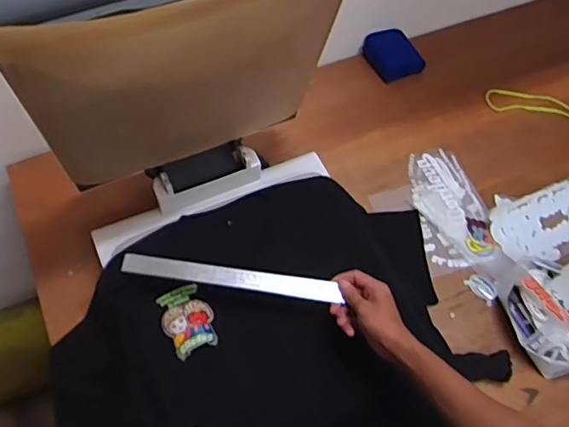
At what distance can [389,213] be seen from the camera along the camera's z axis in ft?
3.407

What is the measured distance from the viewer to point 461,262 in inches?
39.45

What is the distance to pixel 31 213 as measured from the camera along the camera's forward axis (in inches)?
38.60

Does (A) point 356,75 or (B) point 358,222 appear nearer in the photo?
(B) point 358,222

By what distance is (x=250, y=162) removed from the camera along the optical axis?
93.2cm

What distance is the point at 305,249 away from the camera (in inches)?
30.61

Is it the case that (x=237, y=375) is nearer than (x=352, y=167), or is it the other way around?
(x=237, y=375)

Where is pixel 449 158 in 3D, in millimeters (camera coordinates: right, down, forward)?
(348, -116, 1124)

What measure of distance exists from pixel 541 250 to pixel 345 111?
19.16 inches

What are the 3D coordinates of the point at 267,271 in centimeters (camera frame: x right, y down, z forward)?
(-2.4, 8.2, 75.7)

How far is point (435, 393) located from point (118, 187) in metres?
0.655

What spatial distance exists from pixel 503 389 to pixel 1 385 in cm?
129.2

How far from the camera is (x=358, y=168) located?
3.658 ft

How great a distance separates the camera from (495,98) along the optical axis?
1212mm

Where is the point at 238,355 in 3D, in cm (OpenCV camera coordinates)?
(-6.8, 21.1, 79.1)

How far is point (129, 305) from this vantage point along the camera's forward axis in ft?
2.575

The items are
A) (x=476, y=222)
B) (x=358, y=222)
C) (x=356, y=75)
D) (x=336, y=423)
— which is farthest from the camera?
(x=356, y=75)

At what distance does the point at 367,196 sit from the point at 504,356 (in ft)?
1.282

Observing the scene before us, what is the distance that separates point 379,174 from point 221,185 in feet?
1.136

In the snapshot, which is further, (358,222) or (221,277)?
(358,222)

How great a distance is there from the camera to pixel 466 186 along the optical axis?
1.092m

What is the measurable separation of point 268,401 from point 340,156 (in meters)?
0.541

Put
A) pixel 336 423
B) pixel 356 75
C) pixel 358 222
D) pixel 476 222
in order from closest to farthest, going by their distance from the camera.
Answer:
pixel 336 423, pixel 358 222, pixel 476 222, pixel 356 75
